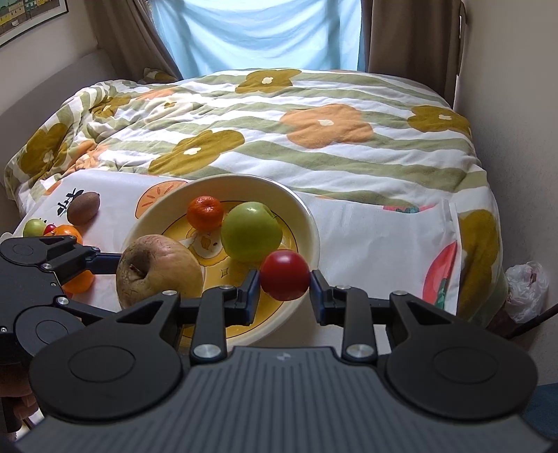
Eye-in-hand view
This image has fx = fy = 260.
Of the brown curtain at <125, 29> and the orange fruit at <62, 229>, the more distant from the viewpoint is the brown curtain.
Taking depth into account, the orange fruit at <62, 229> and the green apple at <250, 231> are 26.5 centimetres apart.
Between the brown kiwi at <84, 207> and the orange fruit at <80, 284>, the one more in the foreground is the orange fruit.
